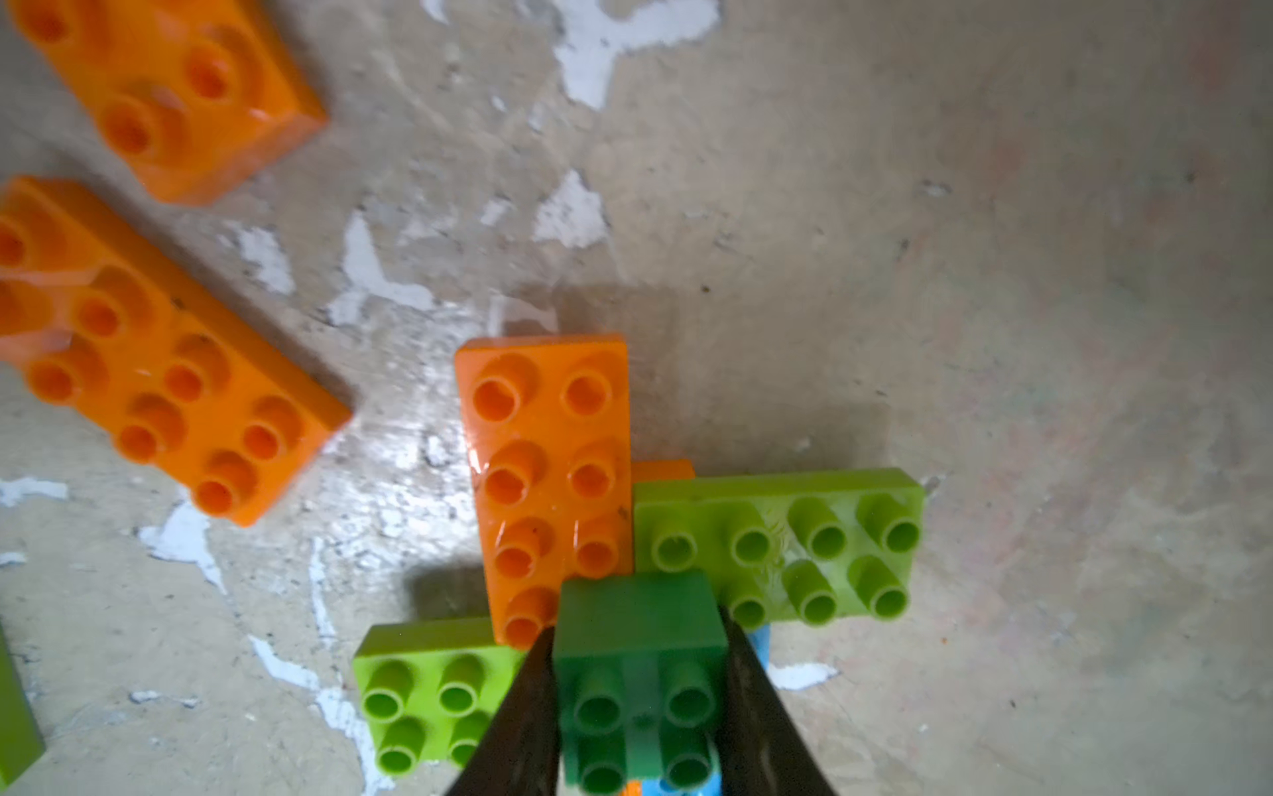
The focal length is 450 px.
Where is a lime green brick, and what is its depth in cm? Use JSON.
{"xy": [802, 545], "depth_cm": 9.4}
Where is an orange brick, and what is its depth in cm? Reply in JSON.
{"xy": [126, 343], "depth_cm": 8.5}
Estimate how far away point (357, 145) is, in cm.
8.7
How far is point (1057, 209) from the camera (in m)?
0.10
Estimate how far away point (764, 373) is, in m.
0.11
